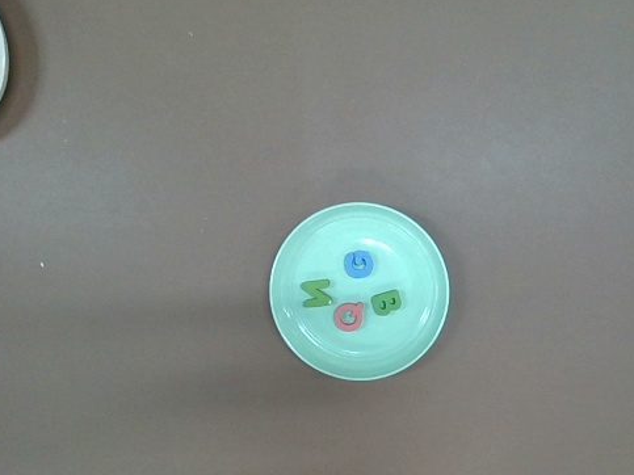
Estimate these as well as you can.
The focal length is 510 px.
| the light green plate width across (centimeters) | 19.9 |
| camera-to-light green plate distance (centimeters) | 58.2 |
